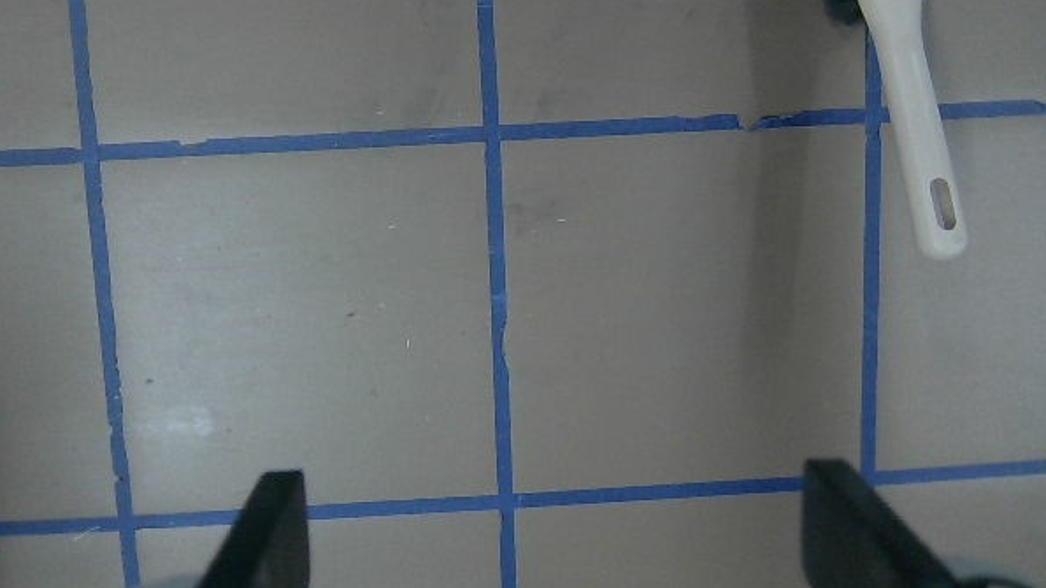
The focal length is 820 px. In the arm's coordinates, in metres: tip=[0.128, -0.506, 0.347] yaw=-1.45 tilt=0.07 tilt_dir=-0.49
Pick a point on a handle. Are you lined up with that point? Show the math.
Handle: pixel (908, 83)
Going straight down, the gripper lands at: (491, 255)
Error right in the image ≈ 0.224 m
Error up in the image ≈ 0.098 m
Image right, in the arm's axes = (cos(yaw), sin(yaw)) = (cos(-1.45), sin(-1.45)) = (0.121, -0.993)
Image up, in the arm's axes = (-sin(yaw), cos(yaw)) = (0.993, 0.121)
Move = error right × image right + error up × image up = 0.224 × (0.121, -0.993) + 0.098 × (0.993, 0.121) = (0.124, -0.211) m
New position = tip + move = (0.128, -0.506) + (0.124, -0.211) = (0.252, -0.717) m
Distance to move = √(0.124² + (-0.211)²) = 0.245 m
Lined up (within 0.02 m)? 0.245 ≥ 0.02, so no
